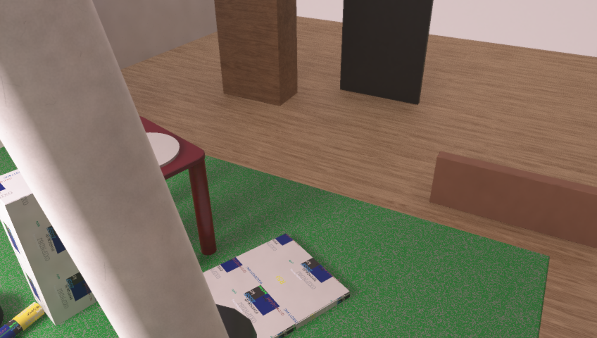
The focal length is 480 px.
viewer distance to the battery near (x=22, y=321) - 62.1 cm.
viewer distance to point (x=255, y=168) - 269.5 cm.
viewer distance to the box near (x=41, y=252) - 58.1 cm.
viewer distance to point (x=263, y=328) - 61.7 cm.
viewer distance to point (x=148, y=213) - 24.1 cm.
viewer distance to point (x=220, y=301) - 65.6 cm.
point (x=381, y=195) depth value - 246.9 cm.
